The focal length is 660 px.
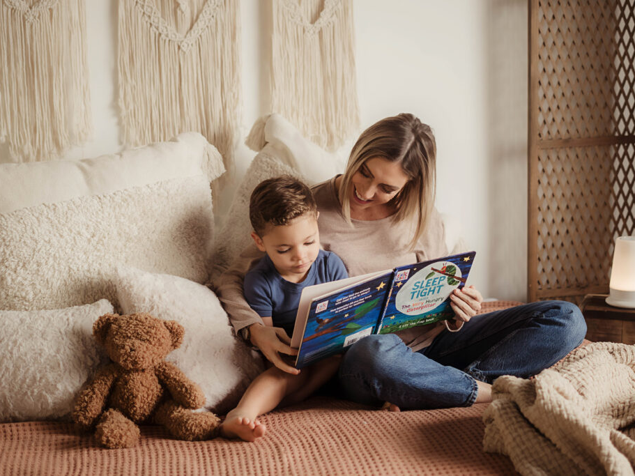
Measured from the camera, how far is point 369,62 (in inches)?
88.2

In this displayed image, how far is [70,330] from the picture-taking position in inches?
56.5

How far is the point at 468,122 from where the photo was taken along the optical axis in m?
2.45

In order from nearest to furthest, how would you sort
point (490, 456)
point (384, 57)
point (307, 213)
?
1. point (490, 456)
2. point (307, 213)
3. point (384, 57)

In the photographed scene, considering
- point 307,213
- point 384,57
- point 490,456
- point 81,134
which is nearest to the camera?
point 490,456

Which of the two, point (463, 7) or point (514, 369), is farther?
point (463, 7)

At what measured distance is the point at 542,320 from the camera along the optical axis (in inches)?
62.4

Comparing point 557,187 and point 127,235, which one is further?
point 557,187

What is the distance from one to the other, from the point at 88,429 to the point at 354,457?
55cm

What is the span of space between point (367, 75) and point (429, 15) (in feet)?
1.08

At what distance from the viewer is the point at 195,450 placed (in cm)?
126

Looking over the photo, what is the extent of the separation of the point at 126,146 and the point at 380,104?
863mm

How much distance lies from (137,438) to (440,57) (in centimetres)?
168

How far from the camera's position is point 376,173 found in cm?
162

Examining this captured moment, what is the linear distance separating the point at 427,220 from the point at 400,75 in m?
0.77

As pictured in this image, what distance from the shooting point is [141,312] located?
1472 mm

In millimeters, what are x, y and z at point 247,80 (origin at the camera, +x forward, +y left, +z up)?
(2069, 217, 491)

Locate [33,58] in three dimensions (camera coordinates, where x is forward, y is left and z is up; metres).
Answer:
(1.80, 0.76, 0.49)

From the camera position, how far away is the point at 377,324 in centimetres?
151

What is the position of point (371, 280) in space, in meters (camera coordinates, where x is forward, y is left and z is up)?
(1.36, -0.11, -0.09)

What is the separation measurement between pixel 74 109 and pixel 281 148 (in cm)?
58

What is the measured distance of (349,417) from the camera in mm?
1388

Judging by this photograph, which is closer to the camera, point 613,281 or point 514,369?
point 514,369
